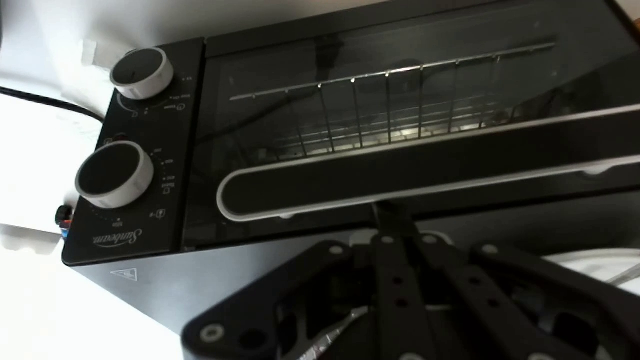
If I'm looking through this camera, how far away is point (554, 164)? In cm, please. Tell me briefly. The z-distance from the camera to point (554, 164) is 15.4cm.
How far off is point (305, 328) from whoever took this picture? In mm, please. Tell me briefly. From the lens, point (305, 328) is about 109mm away.
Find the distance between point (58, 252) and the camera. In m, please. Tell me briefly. Seen from the camera, point (58, 252) lies at a depth of 0.561m.
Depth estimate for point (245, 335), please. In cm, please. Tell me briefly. Along the camera's viewing axis, point (245, 335) is 8.6cm out.
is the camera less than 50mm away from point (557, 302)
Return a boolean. false
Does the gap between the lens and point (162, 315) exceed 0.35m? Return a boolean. false
